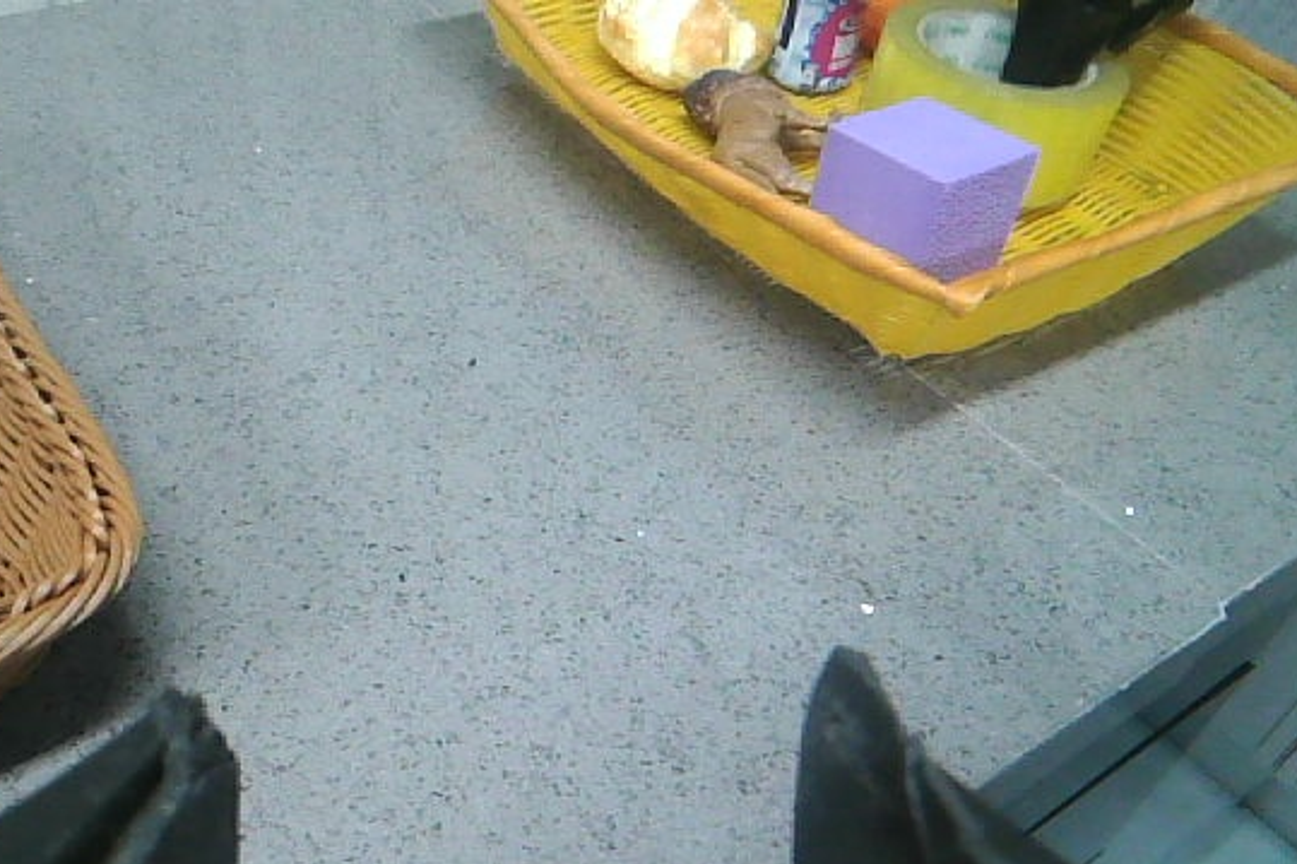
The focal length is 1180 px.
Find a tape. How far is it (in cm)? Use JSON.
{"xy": [944, 46], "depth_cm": 56.5}
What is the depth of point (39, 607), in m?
0.293
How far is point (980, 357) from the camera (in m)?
0.492
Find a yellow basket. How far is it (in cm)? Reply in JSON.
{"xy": [1206, 143], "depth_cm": 56.4}
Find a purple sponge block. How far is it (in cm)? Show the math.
Location: (930, 181)
Opposite edges: (828, 138), (1011, 222)
Span in the image = sqrt((1011 - 828)**2 + (222 - 138)**2) = 201 px
True span ~ 8.0 cm
Depth = focal length * true span / span in the image = 1180 * 8.0 / 201 = 47.0 cm
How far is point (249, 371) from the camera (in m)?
0.462
